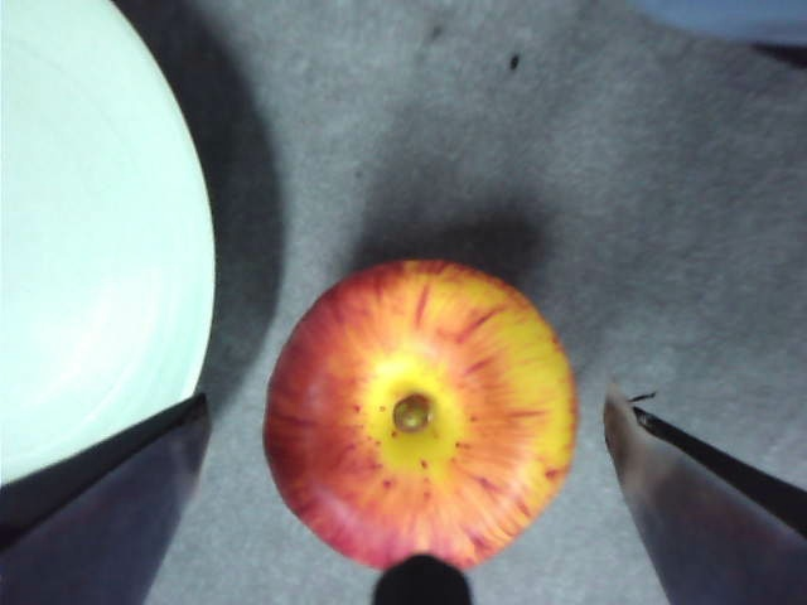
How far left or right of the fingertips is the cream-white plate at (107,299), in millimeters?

Left by 95 mm.

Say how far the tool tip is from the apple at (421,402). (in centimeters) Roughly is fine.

2 cm.

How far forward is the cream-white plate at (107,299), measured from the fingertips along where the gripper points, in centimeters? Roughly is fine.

5 cm.

